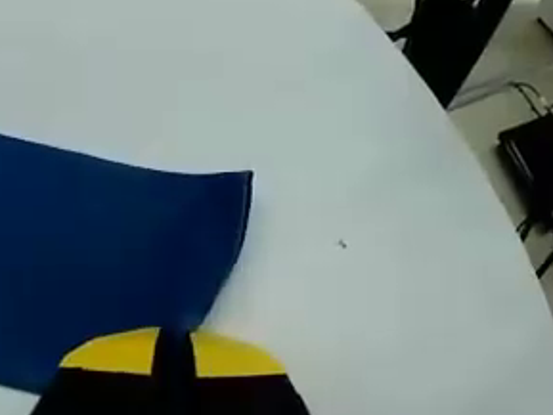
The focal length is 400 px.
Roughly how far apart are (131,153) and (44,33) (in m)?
0.10

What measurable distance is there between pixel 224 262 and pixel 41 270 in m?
0.06

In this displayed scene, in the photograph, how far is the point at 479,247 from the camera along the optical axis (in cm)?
16.7

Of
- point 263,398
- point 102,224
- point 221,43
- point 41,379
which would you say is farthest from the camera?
point 221,43

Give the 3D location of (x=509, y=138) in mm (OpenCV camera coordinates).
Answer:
(843, -196, 1251)

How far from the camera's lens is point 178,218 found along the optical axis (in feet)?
0.47

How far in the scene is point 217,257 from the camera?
140mm

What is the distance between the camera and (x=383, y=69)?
208 millimetres

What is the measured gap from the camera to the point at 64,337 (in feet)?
0.37

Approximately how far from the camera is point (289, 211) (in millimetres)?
160

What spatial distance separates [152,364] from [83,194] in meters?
0.08

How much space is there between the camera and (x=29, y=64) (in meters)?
0.17

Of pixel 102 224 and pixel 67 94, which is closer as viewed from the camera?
pixel 102 224

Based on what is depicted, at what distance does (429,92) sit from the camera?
0.20 m

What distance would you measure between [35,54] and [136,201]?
0.374 feet

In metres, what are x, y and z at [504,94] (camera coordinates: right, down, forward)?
(0.984, -0.408, 1.461)

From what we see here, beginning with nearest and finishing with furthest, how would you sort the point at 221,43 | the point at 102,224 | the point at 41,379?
the point at 41,379, the point at 102,224, the point at 221,43

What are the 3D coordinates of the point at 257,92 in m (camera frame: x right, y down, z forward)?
(-0.008, -0.054, 0.185)

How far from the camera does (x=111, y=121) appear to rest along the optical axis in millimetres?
164

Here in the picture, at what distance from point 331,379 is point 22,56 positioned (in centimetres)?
21.4

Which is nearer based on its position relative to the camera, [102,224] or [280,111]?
[102,224]

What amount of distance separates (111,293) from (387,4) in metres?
1.86
